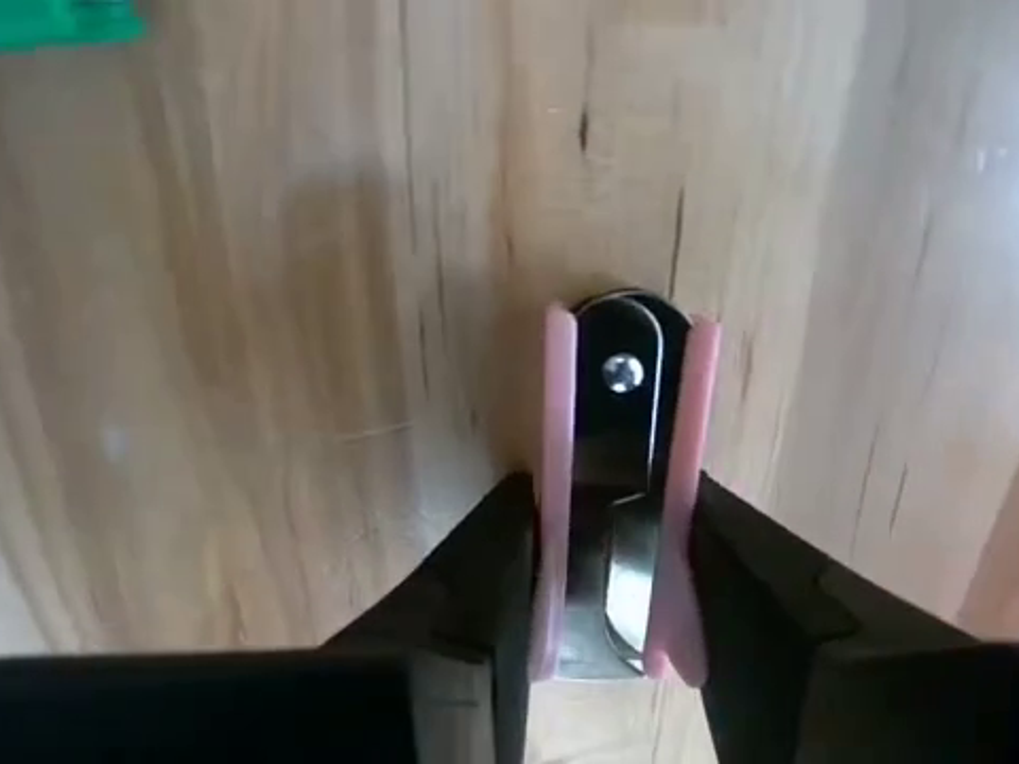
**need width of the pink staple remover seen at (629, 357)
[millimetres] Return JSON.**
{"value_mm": 21}

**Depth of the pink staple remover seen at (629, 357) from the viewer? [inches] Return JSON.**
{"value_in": 3.5}

